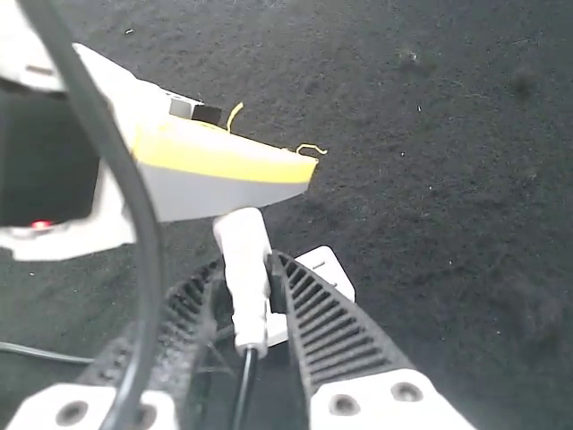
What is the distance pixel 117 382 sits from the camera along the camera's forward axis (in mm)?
76

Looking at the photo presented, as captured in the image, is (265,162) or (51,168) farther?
(265,162)

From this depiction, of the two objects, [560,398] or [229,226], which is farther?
[560,398]

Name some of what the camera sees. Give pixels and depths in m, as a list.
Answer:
- small white plastic plug [243, 235]: 0.119 m

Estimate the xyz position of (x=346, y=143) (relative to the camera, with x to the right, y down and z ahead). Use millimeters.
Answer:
(40, -40, 255)

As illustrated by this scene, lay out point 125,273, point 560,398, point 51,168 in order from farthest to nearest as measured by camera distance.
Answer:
point 125,273
point 560,398
point 51,168

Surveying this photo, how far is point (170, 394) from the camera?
75 millimetres

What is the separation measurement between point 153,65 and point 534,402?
316 millimetres

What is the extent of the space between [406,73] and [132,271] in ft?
0.72

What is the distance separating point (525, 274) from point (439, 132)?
98mm

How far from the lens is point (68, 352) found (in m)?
0.20

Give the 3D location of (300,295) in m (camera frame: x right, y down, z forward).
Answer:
(0.005, 0.023, 0.106)

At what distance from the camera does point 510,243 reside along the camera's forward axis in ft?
0.68

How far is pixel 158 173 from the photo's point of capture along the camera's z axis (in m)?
0.11

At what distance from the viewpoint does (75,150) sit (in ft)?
0.32

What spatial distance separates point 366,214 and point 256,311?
0.422 ft

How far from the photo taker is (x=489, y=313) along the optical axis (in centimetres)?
19.0

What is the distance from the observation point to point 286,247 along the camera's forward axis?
22.0 centimetres
